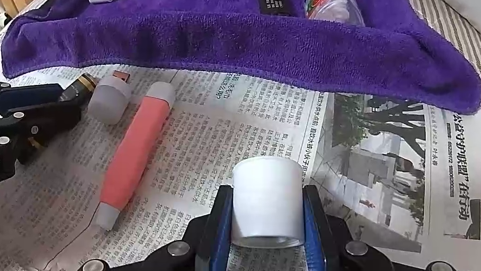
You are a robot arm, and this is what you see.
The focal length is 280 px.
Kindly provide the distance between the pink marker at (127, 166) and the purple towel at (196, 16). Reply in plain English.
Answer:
Approximately 9.1 cm.
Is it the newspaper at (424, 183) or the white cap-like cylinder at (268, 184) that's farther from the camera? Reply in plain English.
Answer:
The newspaper, it's more distant.
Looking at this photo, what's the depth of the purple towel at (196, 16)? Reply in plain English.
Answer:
Approximately 15.3 cm.
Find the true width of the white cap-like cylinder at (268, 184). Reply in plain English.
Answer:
The white cap-like cylinder at (268, 184): about 2.6 cm.
